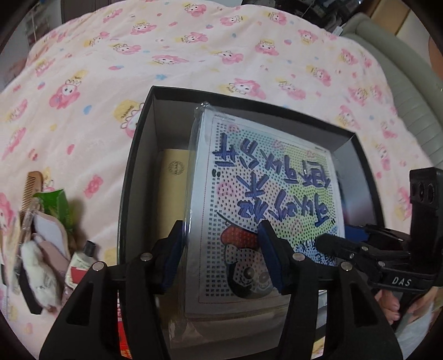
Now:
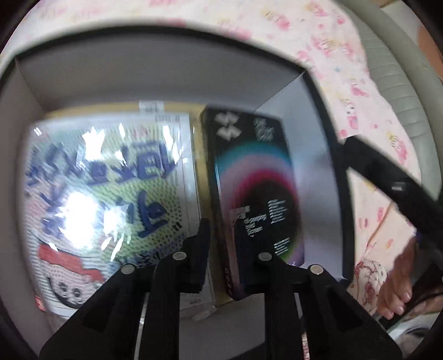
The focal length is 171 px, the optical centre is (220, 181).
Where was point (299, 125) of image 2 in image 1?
[353, 180]
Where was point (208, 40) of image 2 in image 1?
[301, 122]
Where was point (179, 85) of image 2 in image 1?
hidden
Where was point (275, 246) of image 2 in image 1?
hidden
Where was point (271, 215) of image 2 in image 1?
hidden
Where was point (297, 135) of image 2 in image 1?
[351, 187]
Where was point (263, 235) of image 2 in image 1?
hidden
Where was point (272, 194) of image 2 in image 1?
hidden
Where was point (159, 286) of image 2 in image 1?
on the gripper
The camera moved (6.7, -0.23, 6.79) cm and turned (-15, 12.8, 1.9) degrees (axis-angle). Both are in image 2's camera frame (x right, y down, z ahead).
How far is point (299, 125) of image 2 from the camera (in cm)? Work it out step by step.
In image 1: (353, 180)
Lens distortion: too large to triangulate
Estimated depth ~ 17.5 cm
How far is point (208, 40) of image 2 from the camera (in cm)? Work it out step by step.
In image 1: (301, 122)
Lens distortion: too large to triangulate
Estimated depth ~ 10.9 cm
